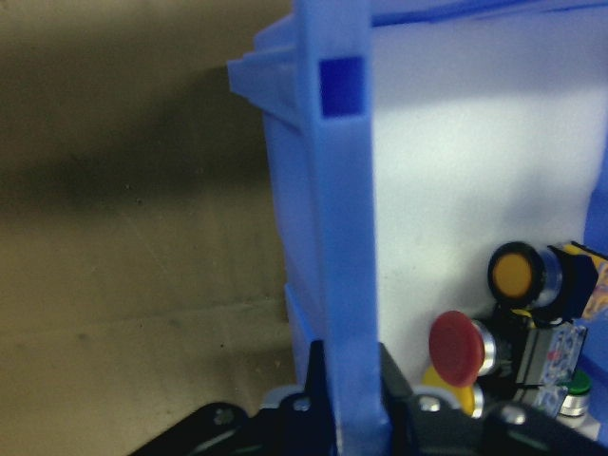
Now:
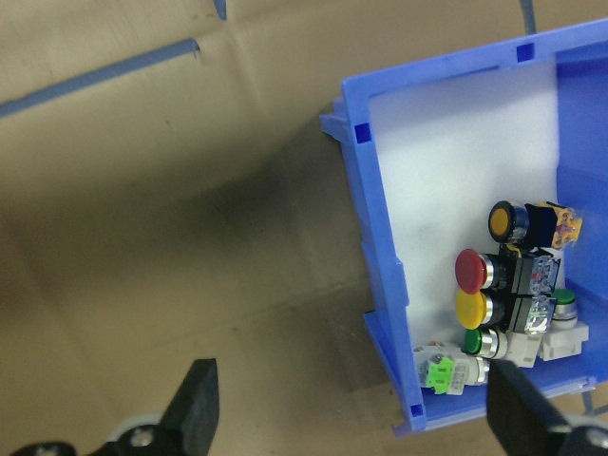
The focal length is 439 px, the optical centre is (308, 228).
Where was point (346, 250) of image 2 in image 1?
[267, 254]
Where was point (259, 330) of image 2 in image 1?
[121, 343]
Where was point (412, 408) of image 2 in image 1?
out of view
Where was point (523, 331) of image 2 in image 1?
hidden
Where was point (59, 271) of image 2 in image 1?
out of view
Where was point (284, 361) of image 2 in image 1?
[152, 390]
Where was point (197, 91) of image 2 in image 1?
out of view
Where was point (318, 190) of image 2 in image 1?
[239, 157]
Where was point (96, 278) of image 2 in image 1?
out of view
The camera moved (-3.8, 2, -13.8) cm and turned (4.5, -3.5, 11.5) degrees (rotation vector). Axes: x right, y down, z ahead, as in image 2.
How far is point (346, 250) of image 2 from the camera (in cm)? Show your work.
In image 1: (267, 254)
Lens distortion: small
Corrected for the turn = (267, 254) rotated by (-4.5, 3.5, -11.5) degrees = (303, 293)
Disparity in x = 303 - 346 = -43 px
Pixels from centre = 303 - 308 = -5 px
Depth = (focal length * move right - pixels from centre * move ahead) / disparity = (439 * (-3.8) - (-5) * (-13.8)) / (-43) = (-1668.2 - 69) / (-43) = -1737.2 / (-43) = 40.4 cm
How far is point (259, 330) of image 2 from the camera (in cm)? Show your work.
In image 1: (121, 343)
Lens distortion: small
Corrected for the turn = (121, 343) rotated by (-4.5, 3.5, -11.5) degrees = (177, 410)
Disparity in x = 177 - 259 = -82 px
Pixels from centre = 177 - 308 = -131 px
Depth = (focal length * move right - pixels from centre * move ahead) / disparity = (439 * (-3.8) - (-131) * (-13.8)) / (-82) = (-1668.2 - 1807.8) / (-82) = -3476 / (-82) = 42.4 cm
